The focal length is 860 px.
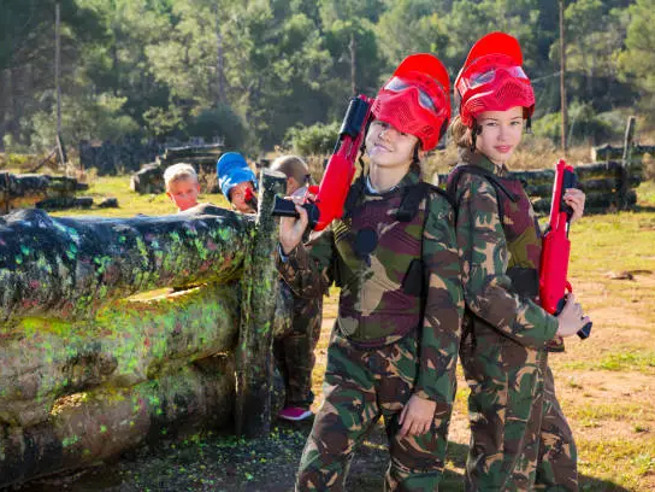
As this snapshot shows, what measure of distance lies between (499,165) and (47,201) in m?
15.2

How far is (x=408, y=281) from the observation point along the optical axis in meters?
2.88

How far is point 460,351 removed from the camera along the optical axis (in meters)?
3.23

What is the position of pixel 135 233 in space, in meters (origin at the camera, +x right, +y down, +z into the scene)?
(-0.81, -0.05, 3.62)

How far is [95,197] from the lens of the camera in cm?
2053

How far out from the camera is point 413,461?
2848mm

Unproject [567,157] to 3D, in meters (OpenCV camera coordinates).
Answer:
(6.59, -2.43, 23.64)

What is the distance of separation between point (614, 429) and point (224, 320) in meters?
2.37

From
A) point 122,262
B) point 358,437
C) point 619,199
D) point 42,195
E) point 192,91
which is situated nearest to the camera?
point 358,437

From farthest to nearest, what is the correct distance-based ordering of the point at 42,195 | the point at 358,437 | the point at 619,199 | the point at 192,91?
the point at 192,91
the point at 619,199
the point at 42,195
the point at 358,437

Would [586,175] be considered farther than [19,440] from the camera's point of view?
Yes

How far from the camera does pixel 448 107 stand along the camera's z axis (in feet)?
9.96

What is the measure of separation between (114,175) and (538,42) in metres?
36.7

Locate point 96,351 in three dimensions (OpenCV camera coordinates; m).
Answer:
(-0.95, 0.43, 3.53)

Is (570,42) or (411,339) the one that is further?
(570,42)

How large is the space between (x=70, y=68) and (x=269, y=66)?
1261cm

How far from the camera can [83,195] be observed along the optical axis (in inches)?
811

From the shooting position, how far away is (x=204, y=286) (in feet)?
14.4

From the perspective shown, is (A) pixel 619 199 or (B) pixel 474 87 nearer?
(B) pixel 474 87

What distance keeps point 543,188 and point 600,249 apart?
438cm

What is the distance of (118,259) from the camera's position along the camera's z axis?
349 cm

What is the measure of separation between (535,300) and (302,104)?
54176mm

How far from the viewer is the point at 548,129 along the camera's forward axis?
44.9m
